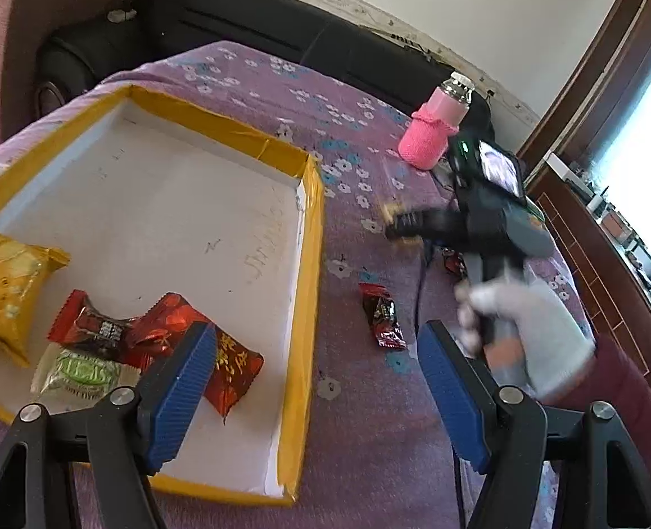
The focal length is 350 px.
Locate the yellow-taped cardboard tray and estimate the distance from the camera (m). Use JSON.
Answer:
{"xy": [308, 271], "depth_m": 0.252}

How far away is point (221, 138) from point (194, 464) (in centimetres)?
30.1

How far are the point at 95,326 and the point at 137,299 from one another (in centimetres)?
4.2

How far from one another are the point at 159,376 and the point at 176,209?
21.2 cm

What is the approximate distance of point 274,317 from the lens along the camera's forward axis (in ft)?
0.80

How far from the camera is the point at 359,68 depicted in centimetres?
139.9

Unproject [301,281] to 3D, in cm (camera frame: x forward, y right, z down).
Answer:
(25.9, -1.8, 1.3)

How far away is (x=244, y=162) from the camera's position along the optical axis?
1.126 ft

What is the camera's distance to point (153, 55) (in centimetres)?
122.2

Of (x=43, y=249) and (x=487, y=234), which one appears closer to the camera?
(x=43, y=249)

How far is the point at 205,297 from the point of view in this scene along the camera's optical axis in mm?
227

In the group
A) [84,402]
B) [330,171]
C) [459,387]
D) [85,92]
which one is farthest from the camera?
[85,92]

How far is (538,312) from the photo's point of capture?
0.22m

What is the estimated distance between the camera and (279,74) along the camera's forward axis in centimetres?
62.2

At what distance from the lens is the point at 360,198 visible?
0.42 metres

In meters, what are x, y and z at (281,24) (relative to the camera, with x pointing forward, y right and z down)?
(1.273, -0.193, -1.066)

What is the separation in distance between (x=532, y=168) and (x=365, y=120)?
4.663ft

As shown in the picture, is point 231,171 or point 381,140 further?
point 381,140
